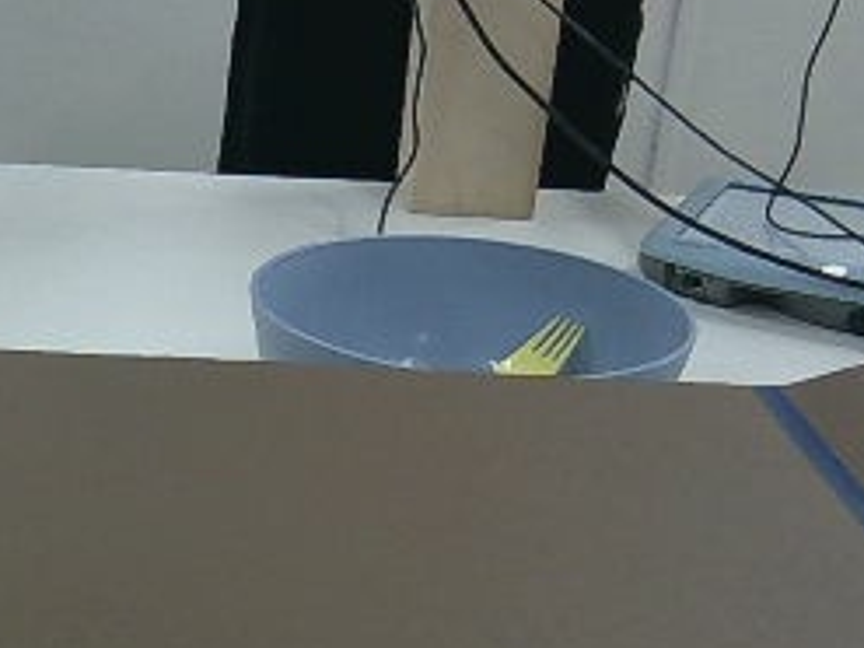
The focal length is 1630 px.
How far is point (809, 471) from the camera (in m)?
0.557
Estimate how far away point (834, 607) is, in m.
0.470
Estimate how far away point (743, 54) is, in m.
2.400
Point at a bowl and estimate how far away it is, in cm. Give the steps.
Position in the image: (390, 299)
Endpoints: (252, 294), (686, 314)
Size in pixels = sqrt((686 - 252)**2 + (314 - 294)**2) = 434 px
Physical size ~ 19.5 cm
Depth = focal length * physical size / size in pixels = 1630 * 19.5 / 434 = 73.2 cm
